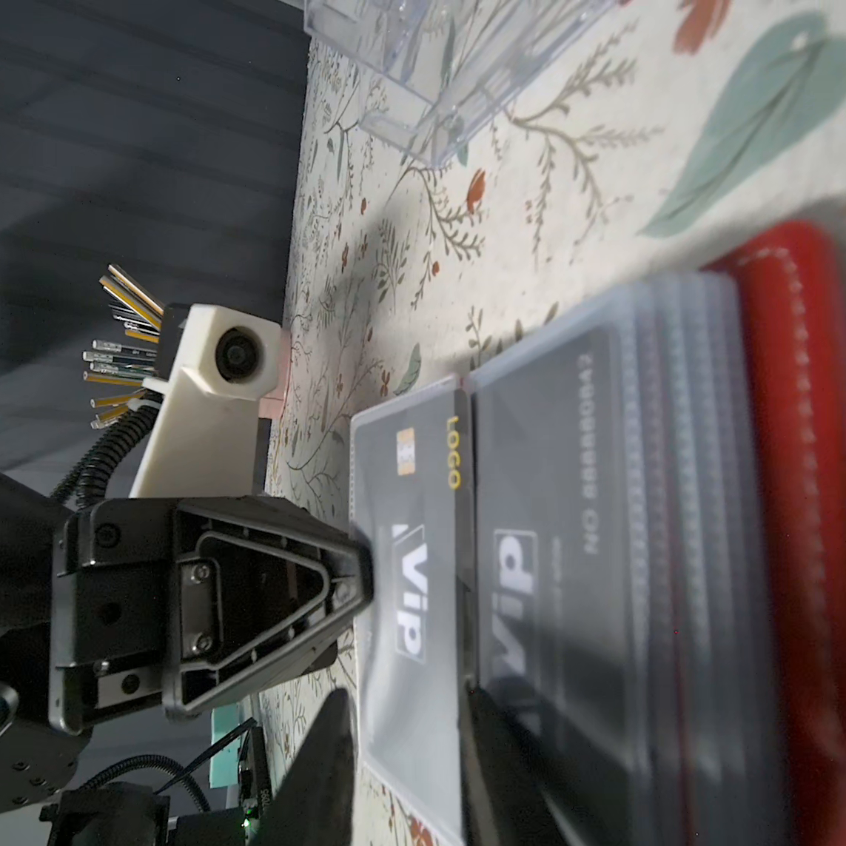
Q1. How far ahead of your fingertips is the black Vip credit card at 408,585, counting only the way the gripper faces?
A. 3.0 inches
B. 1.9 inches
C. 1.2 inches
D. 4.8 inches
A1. C. 1.2 inches

